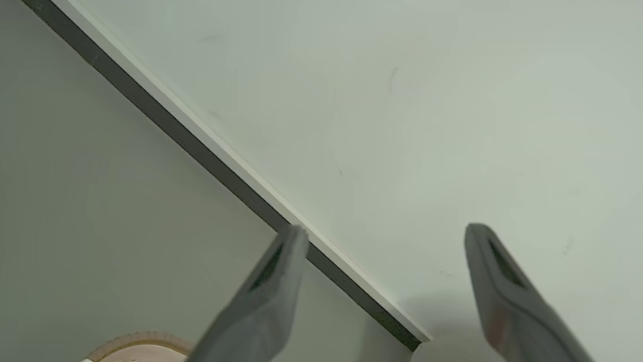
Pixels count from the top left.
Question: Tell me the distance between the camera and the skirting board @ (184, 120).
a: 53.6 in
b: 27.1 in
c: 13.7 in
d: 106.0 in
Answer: b

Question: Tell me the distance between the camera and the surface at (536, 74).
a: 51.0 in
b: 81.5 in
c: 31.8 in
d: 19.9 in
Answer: d

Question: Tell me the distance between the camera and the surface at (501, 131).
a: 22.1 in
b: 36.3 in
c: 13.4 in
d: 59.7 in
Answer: a

